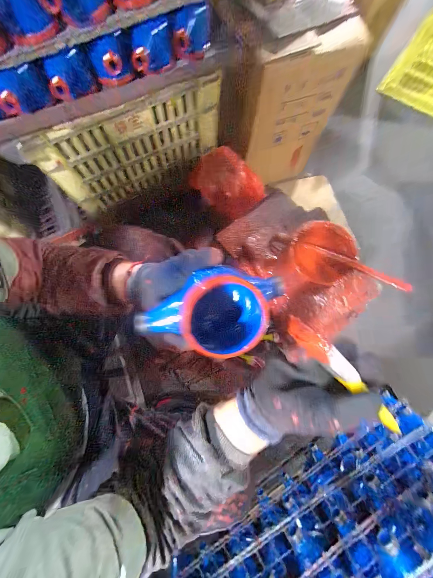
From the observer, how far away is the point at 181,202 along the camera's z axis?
2.495ft

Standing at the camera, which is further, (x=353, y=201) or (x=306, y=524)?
(x=353, y=201)

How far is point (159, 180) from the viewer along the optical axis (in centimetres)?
68.1

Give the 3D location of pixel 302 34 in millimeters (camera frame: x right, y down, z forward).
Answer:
(231, -688, 558)

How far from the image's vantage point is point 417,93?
3.985 feet

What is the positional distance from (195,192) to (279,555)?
96.4 centimetres

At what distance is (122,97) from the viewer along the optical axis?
40.5cm

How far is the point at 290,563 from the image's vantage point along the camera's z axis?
42.1cm

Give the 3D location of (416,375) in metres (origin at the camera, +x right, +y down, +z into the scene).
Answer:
(1.071, 0.466, 1.132)

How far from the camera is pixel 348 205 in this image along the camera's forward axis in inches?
44.09

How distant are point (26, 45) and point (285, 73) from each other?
22.89 inches

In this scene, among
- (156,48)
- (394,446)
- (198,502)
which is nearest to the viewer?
(198,502)

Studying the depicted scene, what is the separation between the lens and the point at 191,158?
2.179 feet

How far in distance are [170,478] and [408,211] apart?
4.417 feet

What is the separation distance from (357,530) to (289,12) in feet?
3.997

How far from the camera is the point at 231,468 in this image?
242 mm

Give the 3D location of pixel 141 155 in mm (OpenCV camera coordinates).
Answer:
(-222, -391, 591)

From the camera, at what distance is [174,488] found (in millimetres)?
249

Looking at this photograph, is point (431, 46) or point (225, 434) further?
point (431, 46)

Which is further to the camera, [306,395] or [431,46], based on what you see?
[431,46]

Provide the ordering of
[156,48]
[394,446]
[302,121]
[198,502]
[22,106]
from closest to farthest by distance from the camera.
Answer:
[198,502], [22,106], [156,48], [394,446], [302,121]

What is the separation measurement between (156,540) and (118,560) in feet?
0.208

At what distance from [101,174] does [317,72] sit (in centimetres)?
67.6
